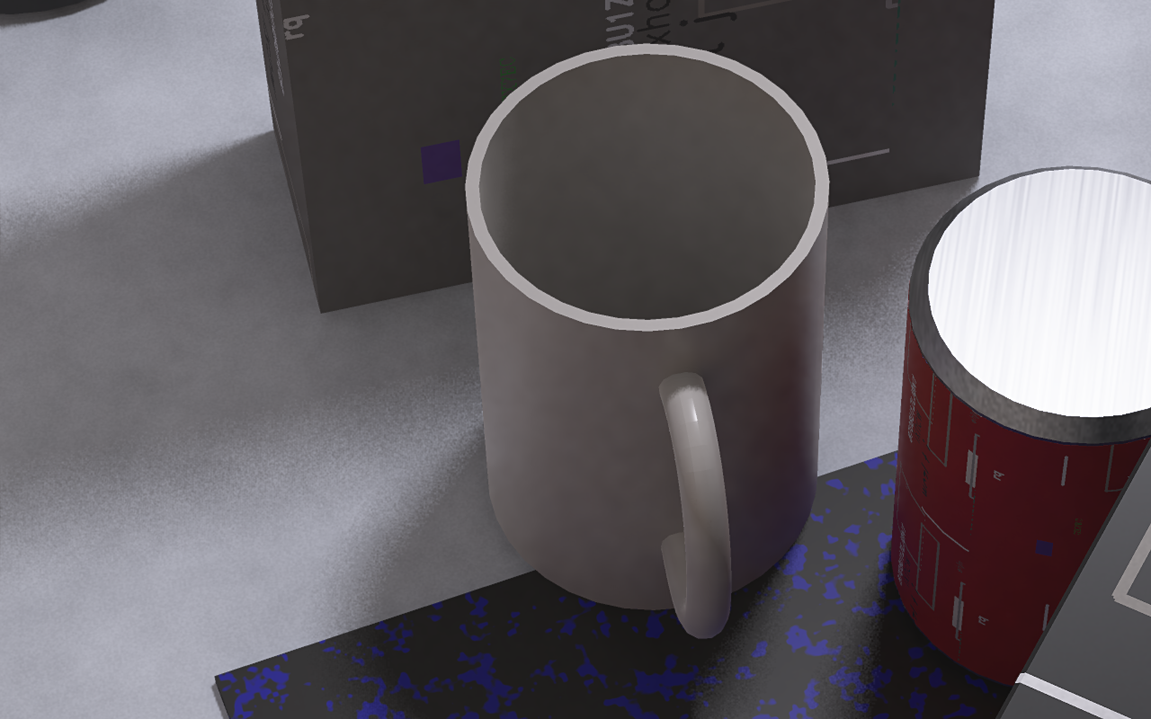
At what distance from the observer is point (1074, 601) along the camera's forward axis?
1.936 ft

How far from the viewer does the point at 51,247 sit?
1031 millimetres

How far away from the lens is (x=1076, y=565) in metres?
0.90

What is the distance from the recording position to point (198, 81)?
106.1 cm

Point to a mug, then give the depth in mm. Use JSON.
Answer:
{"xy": [655, 402], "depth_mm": 891}

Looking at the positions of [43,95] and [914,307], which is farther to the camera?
[43,95]

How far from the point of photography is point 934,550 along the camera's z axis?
3.010 feet

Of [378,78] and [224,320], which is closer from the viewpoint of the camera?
[378,78]

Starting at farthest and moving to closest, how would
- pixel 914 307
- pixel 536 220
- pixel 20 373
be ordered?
pixel 20 373 > pixel 536 220 > pixel 914 307

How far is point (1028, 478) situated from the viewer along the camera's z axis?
0.87 meters

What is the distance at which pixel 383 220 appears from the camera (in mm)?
991

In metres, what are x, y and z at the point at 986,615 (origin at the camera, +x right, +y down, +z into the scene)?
(0.093, 0.058, 0.920)

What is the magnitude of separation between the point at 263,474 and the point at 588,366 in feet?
0.44

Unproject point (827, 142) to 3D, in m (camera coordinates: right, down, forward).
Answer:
(0.062, -0.054, 1.009)

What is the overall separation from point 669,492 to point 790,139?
3.30 inches

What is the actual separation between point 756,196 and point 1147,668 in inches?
14.47

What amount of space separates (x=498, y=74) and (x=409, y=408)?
92mm

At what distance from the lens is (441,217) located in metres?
1.00
